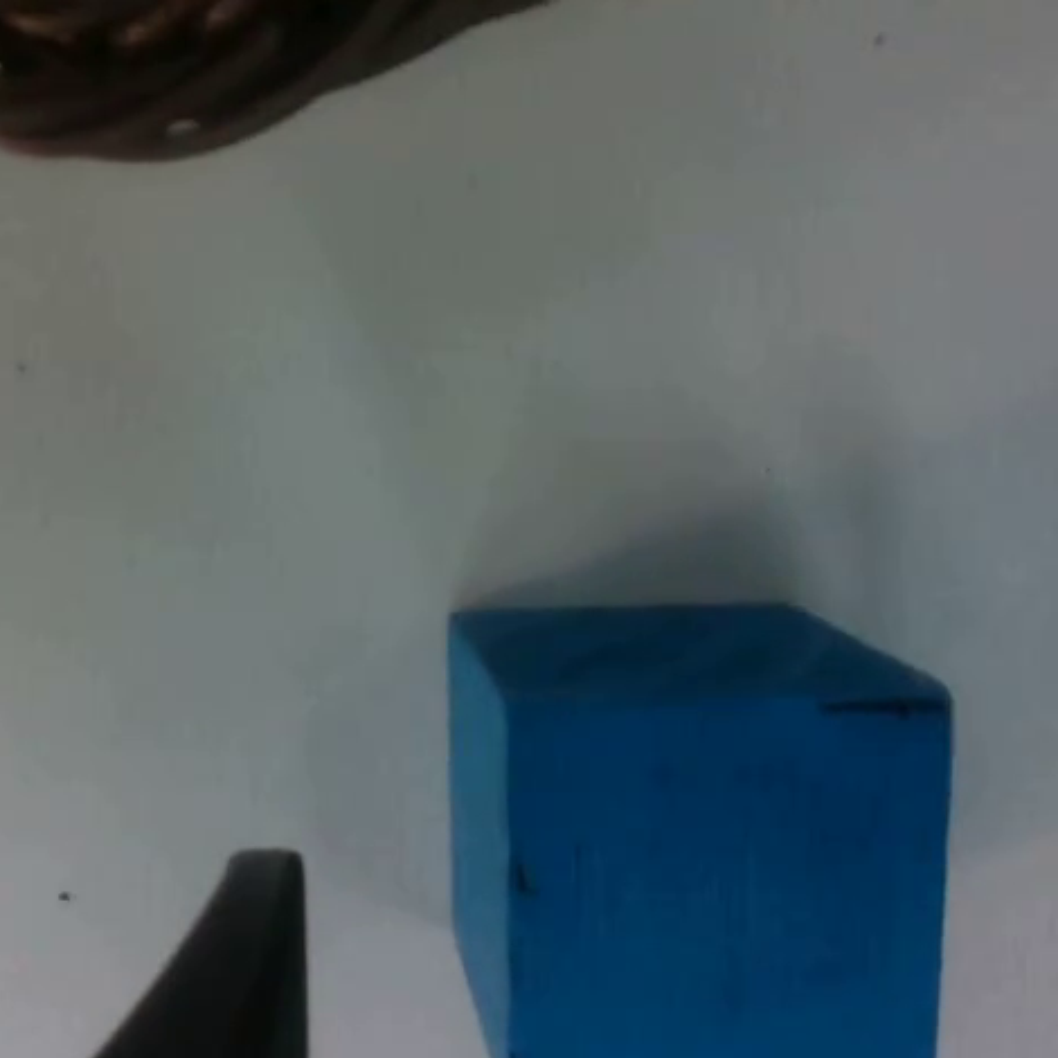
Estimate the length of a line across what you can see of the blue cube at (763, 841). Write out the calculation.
Physical span ≈ 6.3 cm
Edge pixels: (453, 841), (946, 841)
Span in pixels = 946 − 453 = 493 px
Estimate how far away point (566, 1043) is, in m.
0.154
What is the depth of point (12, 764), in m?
0.197
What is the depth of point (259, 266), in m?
0.189
